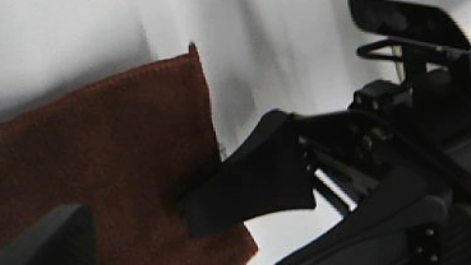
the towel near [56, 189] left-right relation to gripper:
left
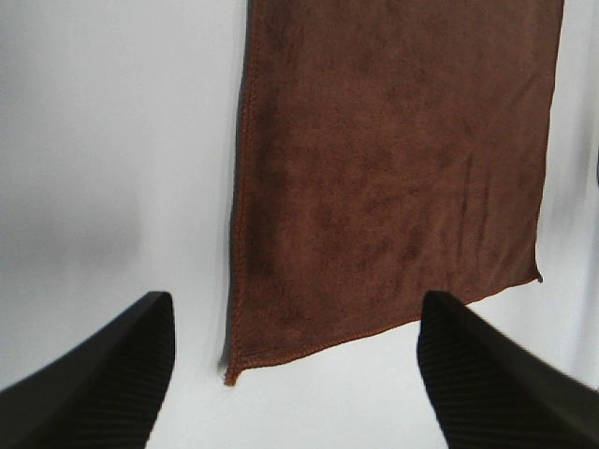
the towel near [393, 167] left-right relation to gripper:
right
